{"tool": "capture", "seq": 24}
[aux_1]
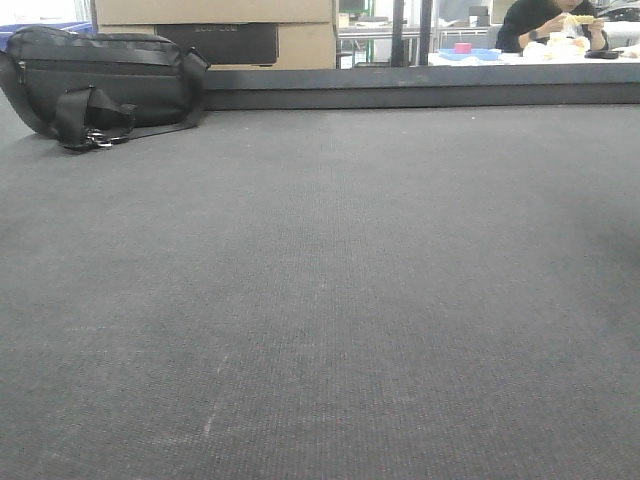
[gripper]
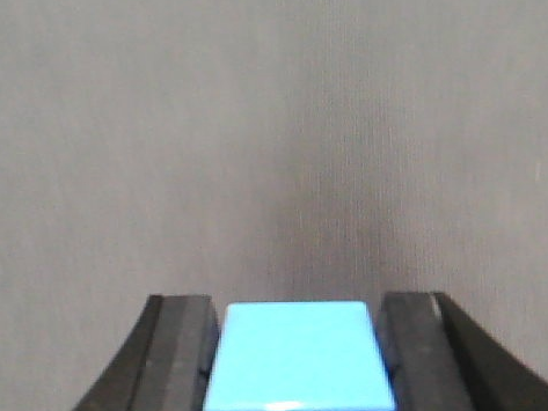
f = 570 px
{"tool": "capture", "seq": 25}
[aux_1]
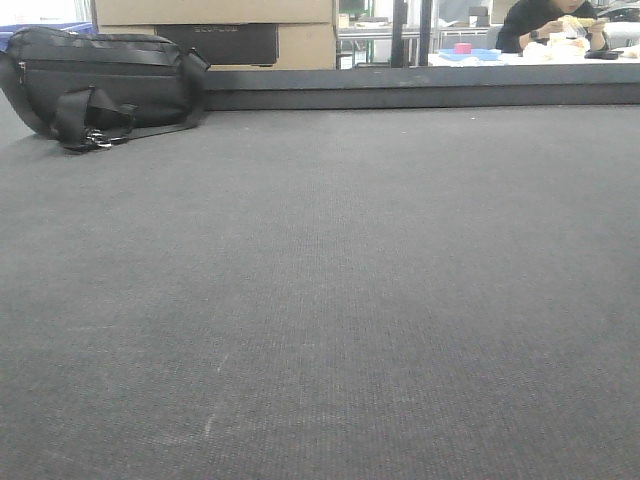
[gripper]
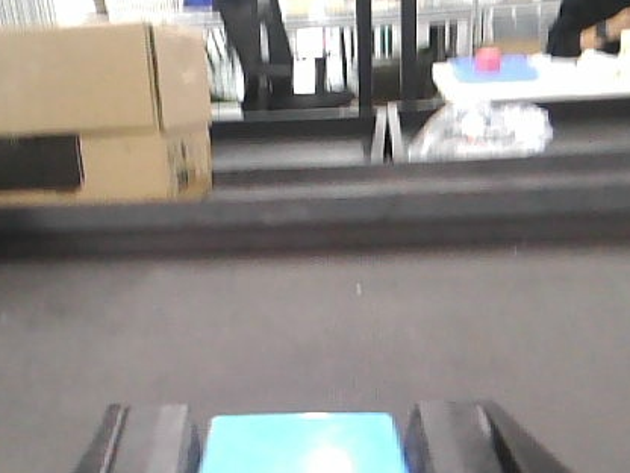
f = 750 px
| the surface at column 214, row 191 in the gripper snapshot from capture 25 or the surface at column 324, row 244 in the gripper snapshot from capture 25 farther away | the surface at column 214, row 191 in the gripper snapshot from capture 25 |
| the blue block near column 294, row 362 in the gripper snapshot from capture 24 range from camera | 92 mm |
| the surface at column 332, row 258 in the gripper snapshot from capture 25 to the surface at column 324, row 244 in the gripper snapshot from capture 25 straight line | 28 mm |
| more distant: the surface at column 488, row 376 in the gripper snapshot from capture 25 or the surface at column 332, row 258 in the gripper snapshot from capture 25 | the surface at column 332, row 258 in the gripper snapshot from capture 25 |
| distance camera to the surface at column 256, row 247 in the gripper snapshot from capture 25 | 938 mm |
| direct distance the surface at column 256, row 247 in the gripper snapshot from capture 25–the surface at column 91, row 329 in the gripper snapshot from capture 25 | 241 mm |
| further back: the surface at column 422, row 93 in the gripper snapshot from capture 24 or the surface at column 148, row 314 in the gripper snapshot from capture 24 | the surface at column 422, row 93 in the gripper snapshot from capture 24 |
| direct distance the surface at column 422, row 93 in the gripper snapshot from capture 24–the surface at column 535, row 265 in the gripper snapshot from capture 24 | 128 mm |
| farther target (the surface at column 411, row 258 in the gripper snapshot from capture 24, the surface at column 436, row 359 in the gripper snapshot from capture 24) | the surface at column 411, row 258 in the gripper snapshot from capture 24 |
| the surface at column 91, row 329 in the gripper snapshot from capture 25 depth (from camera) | 777 mm |
